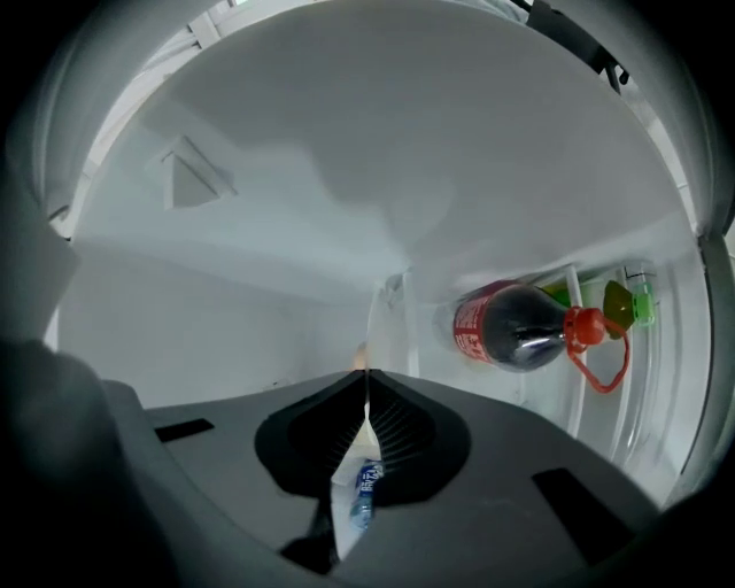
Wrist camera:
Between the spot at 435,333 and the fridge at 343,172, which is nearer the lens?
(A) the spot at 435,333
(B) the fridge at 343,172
(B)
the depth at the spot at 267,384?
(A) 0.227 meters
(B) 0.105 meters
(A)
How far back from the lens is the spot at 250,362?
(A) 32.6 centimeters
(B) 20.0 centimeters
(B)
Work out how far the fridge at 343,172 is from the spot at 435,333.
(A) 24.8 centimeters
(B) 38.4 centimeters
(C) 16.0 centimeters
(B)
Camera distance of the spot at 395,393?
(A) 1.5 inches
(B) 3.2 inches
(B)
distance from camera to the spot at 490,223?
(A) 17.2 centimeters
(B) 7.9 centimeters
(B)
